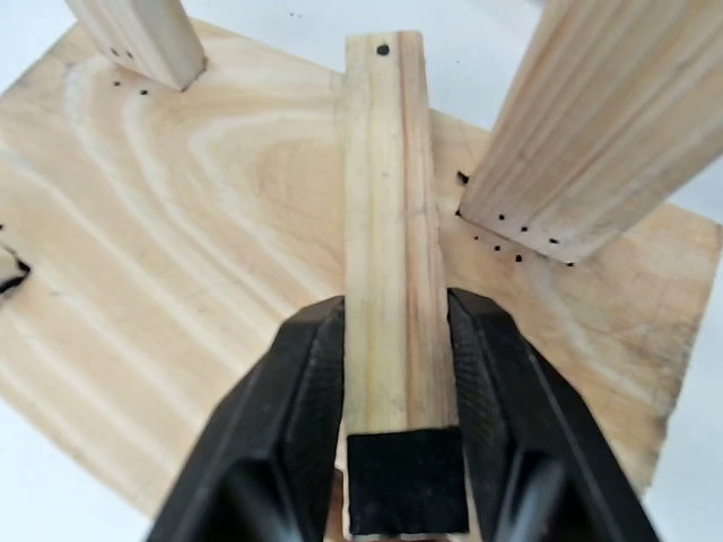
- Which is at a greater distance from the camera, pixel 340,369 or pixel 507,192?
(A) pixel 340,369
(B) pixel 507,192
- B
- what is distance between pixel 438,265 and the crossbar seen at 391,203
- 2.4 cm.
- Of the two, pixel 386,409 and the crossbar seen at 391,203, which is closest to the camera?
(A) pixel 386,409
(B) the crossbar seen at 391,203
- A
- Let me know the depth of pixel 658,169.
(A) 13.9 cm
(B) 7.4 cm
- B
